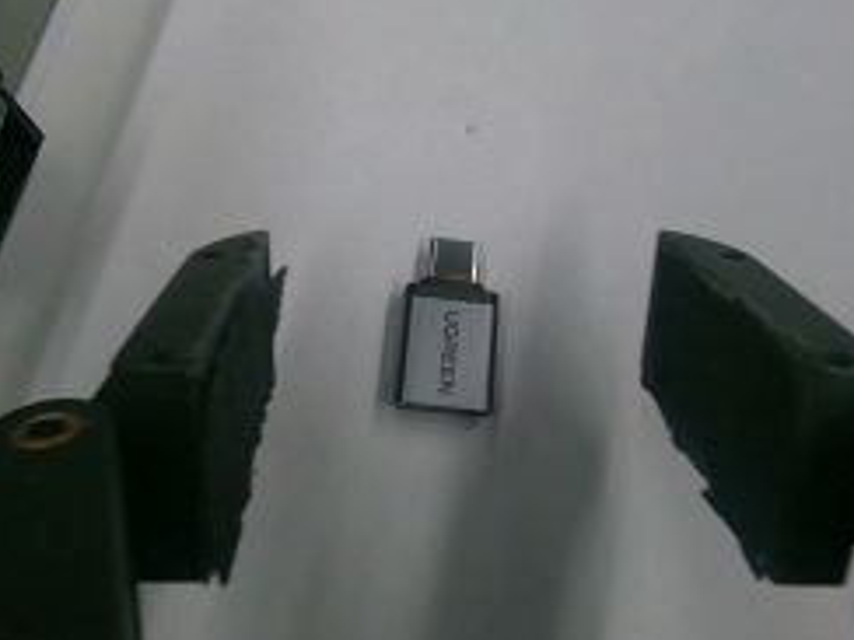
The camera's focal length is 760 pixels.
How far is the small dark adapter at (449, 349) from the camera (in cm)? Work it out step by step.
True span ≈ 2.7 cm
Edges: (443, 411), (460, 244)
Span in the image = √((460 - 443)² + (411 - 244)²) = 168 px
Distance = focal length · true span / span in the image = 760 · 2.7 / 168 = 12.2 cm
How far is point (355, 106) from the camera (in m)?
0.133
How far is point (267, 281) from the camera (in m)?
0.091
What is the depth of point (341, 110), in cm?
13.3
